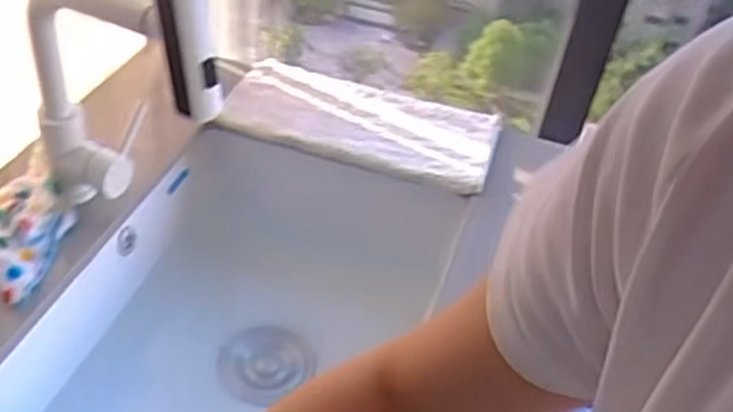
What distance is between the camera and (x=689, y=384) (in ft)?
0.80

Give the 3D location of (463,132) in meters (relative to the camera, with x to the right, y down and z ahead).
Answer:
(0.115, -0.087, 0.923)

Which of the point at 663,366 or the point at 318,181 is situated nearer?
the point at 663,366

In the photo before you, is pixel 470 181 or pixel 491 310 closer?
pixel 491 310

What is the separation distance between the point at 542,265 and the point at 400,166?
1.872 ft

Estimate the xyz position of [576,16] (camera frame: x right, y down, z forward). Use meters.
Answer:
(0.303, -0.274, 1.138)

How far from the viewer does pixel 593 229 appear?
287 millimetres

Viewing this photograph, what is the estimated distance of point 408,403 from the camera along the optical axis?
380mm

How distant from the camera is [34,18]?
0.66 m

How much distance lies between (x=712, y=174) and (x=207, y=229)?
75.1 cm

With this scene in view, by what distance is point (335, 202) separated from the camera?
90.8cm

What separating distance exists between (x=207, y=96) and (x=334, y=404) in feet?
0.98

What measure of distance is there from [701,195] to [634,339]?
2.20 inches

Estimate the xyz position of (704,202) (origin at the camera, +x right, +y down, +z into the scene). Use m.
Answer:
(0.101, -0.001, 0.234)

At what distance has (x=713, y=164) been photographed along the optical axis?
0.760 ft

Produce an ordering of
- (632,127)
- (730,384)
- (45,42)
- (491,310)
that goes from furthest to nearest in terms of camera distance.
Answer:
1. (45,42)
2. (491,310)
3. (632,127)
4. (730,384)

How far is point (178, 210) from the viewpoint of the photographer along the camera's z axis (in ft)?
2.94

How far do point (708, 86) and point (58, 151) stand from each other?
0.63 meters

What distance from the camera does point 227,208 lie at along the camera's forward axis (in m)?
0.92

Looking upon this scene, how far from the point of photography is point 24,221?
704 millimetres

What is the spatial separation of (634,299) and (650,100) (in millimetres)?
67

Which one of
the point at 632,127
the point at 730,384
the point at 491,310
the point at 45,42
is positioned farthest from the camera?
the point at 45,42
